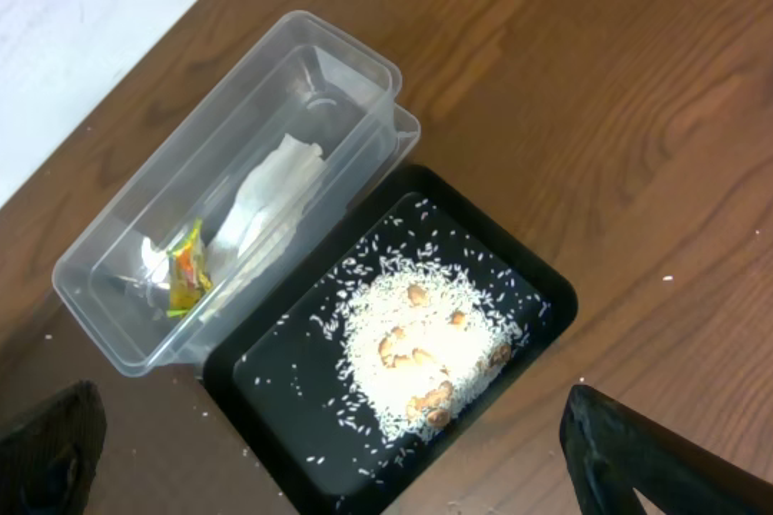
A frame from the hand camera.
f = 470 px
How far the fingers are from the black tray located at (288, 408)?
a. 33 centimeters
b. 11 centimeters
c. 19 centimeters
a.
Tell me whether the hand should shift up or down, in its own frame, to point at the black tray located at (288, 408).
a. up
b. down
b.
